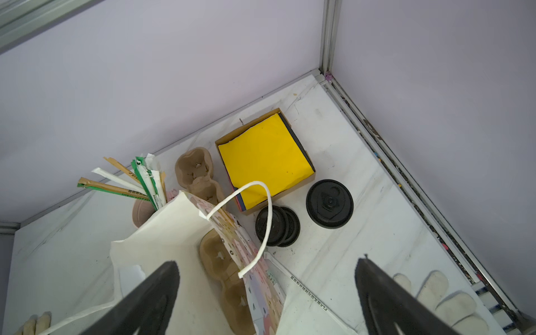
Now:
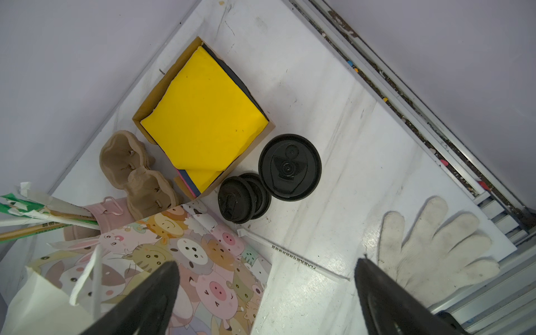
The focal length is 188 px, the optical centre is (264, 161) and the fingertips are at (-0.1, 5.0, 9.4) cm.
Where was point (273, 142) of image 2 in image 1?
[322, 182]
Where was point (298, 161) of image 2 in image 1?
[338, 199]
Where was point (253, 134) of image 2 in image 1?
[299, 178]
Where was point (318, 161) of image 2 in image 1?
[352, 204]
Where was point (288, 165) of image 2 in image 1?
[331, 199]
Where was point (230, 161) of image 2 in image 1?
[276, 192]
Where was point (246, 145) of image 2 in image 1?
[292, 183]
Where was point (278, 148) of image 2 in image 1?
[325, 186]
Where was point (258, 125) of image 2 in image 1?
[305, 172]
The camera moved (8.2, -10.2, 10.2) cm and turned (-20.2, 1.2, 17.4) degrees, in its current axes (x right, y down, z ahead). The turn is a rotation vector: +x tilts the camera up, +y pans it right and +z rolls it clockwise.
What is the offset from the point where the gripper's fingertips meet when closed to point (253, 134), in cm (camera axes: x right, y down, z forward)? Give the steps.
Match in image 1: (299, 178)
Lens distortion: small
Corrected for the turn = (299, 178) rotated by (20.2, -1.2, -17.4) degrees = (290, 100)
Shift in x = 290 - 253 = 37 px
Pixels from centre = 290 - 264 = 26 px
Depth = (focal length * move right - pixels from centre * move ahead) / shift = (188 * 8.2 - 26 * 10.2) / 37 = (1541.6 - 265.2) / 37 = 1276.4 / 37 = 34.5 cm
Right of the camera ~ -2.2 cm
Down from the camera ~ -4.6 cm
Offset = (right, down, depth) - fingertips = (-2.2, -4.6, 34.5) - (-0.1, 5.0, 9.4) = (-2.1, -9.6, 25.1) cm
Between the fingers? no
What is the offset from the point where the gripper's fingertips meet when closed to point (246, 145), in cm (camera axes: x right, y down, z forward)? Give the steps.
Match in image 1: (292, 183)
Lens distortion: small
Corrected for the turn = (292, 183) rotated by (20.2, -1.2, -17.4) degrees = (284, 108)
Shift in x = 284 - 246 = 38 px
Pixels from centre = 284 - 264 = 20 px
Depth = (focal length * move right - pixels from centre * move ahead) / shift = (188 * 8.2 - 20 * 10.2) / 38 = (1541.6 - 204) / 38 = 1337.6 / 38 = 35.2 cm
Right of the camera = (x - centre x) * depth / focal length = (246 - 264) * 35.2 / 188 = -3.4 cm
Down from the camera = (y - centre y) * depth / focal length = (145 - 161) * 35.2 / 188 = -3.0 cm
Offset = (right, down, depth) - fingertips = (-3.4, -3.0, 35.2) - (-0.1, 5.0, 9.4) = (-3.3, -8.0, 25.8) cm
Between the fingers? no
